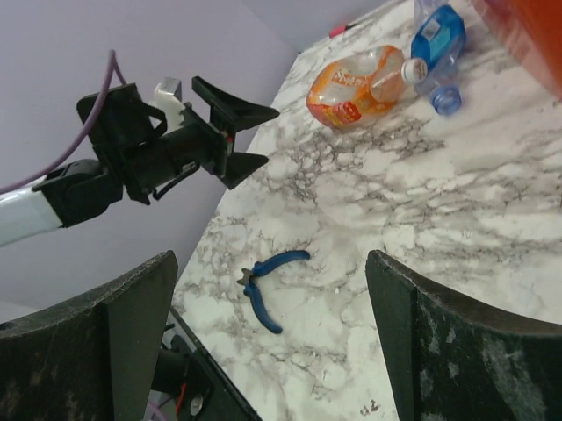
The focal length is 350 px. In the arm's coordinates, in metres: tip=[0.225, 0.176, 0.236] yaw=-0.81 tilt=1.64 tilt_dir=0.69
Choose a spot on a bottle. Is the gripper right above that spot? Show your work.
Bottle: at (360, 87)
Where the gripper would land: (487, 383)
Offset right in the picture ≈ 0.015 m, ignoring height (the point only appears left of the landing spot because of the viewpoint)
Offset up in the picture ≈ 0.374 m
Picture right, in the arm's axes = (cos(yaw), sin(yaw)) = (cos(-0.81), sin(-0.81)) = (0.689, -0.724)
Picture up, in the arm's axes = (-sin(yaw), cos(yaw)) = (0.724, 0.689)
Move = offset right × picture right + offset up × picture up = 0.015 × (0.689, -0.724) + 0.374 × (0.724, 0.689) = (0.281, 0.247) m
New position = tip + move = (0.225, 0.176) + (0.281, 0.247) = (0.506, 0.423) m
Length of the move = √(0.281² + 0.247²) = 0.374 m
Lined up (within 0.02 m)? 0.374 ≥ 0.02, so no
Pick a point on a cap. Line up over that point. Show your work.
Cap: at (414, 67)
Where the gripper would land: (487, 383)
Offset right in the picture ≈ 0.084 m, ignoring height (the point only appears left of the landing spot because of the viewpoint)
Offset up in the picture ≈ 0.342 m
Picture right, in the arm's axes = (cos(yaw), sin(yaw)) = (cos(-0.81), sin(-0.81)) = (0.689, -0.724)
Picture up, in the arm's axes = (-sin(yaw), cos(yaw)) = (0.724, 0.689)
Move = offset right × picture right + offset up × picture up = 0.084 × (0.689, -0.724) + 0.342 × (0.724, 0.689) = (0.305, 0.175) m
New position = tip + move = (0.225, 0.176) + (0.305, 0.175) = (0.530, 0.351) m
Length of the move = √(0.305² + 0.175²) = 0.352 m
Lined up already (within 0.02 m)? 0.352 ≥ 0.02, so no
